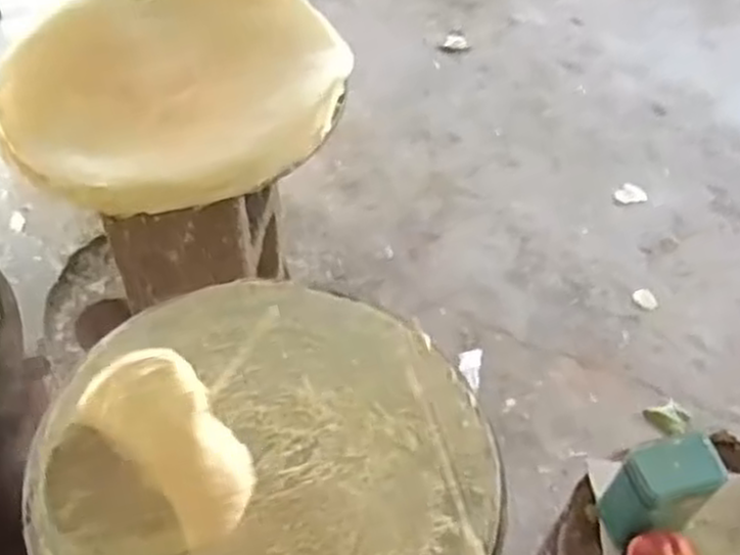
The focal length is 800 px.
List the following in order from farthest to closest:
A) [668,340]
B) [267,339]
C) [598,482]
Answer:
[668,340]
[598,482]
[267,339]

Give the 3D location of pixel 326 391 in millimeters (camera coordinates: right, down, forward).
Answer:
(-39, 102, 699)

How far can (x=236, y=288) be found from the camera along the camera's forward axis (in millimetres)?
773

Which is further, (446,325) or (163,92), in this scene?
(446,325)

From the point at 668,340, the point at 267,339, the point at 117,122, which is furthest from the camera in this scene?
the point at 668,340

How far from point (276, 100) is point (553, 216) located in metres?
1.222

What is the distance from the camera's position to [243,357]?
0.724 meters

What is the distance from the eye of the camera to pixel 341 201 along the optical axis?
78.64 inches

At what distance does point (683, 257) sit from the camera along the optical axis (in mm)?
1912

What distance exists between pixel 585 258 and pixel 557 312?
0.691ft

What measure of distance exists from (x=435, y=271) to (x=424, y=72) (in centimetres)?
64.1

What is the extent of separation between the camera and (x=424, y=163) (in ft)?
7.078

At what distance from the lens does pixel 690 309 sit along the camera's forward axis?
6.110 feet

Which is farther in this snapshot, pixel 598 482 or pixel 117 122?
pixel 598 482

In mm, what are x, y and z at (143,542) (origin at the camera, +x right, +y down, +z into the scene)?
(-134, 156, 447)

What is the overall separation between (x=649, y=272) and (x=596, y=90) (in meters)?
0.591

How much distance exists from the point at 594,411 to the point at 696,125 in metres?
0.867

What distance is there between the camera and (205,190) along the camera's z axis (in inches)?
31.91

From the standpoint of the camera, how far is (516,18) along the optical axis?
2425 mm

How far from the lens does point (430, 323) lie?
67.48 inches

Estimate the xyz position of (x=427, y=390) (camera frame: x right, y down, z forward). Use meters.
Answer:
(0.050, 0.101, 0.701)

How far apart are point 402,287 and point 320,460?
118.6 cm

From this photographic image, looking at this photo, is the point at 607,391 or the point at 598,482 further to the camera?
the point at 607,391
